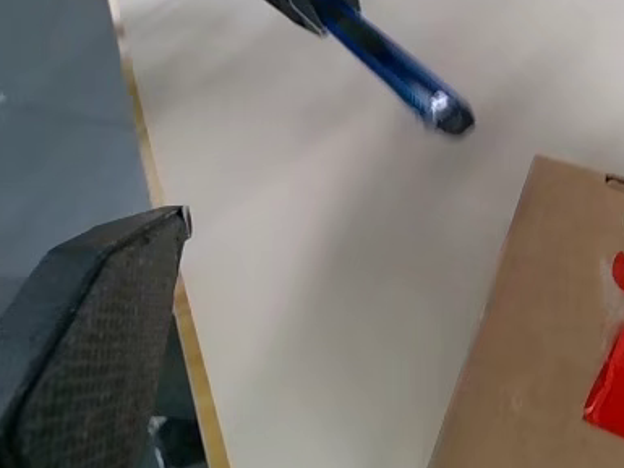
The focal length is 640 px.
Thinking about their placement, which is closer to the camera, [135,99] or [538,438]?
[538,438]

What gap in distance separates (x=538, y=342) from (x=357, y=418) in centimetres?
9.0

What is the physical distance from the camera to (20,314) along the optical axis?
2.69 inches

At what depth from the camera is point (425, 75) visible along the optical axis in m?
0.236

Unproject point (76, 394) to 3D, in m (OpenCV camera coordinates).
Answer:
(-0.023, 0.016, 0.069)

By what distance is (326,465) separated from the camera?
0.262 meters

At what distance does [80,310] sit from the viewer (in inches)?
2.73

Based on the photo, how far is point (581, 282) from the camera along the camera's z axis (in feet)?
0.697

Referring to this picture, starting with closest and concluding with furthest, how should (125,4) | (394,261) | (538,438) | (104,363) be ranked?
(104,363) → (538,438) → (394,261) → (125,4)

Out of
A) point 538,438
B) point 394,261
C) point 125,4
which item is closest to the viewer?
point 538,438

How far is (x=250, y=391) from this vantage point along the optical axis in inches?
11.07

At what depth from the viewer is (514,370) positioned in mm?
205

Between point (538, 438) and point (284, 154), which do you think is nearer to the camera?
point (538, 438)

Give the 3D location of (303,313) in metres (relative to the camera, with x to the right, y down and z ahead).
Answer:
(-0.003, 0.035, 0.292)

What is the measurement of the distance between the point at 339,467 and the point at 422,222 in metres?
0.111

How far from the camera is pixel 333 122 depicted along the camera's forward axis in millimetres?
335

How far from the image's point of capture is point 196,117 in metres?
0.353

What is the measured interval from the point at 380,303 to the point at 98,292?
8.70 inches

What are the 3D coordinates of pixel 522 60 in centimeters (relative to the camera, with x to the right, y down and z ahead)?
(11.3, -9.3, 33.1)

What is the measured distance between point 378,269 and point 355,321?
0.026m

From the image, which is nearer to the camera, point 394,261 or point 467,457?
point 467,457

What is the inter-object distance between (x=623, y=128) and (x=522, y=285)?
0.441 feet

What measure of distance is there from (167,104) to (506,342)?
235 mm
